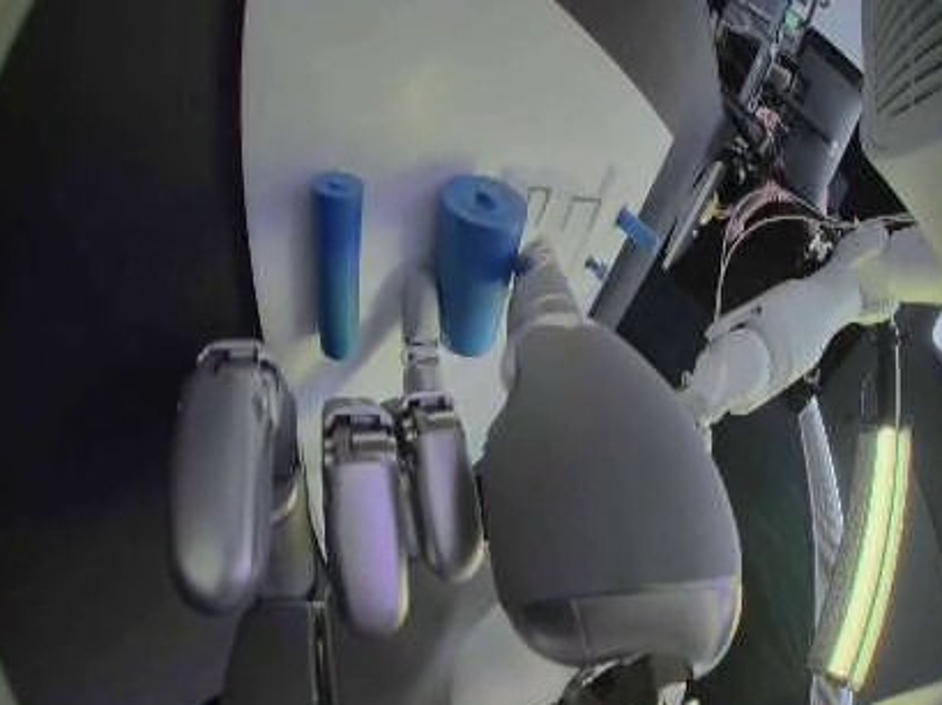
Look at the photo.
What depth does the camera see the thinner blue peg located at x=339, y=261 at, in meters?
Around 0.080 m.
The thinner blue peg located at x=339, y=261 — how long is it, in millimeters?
Around 49 mm.
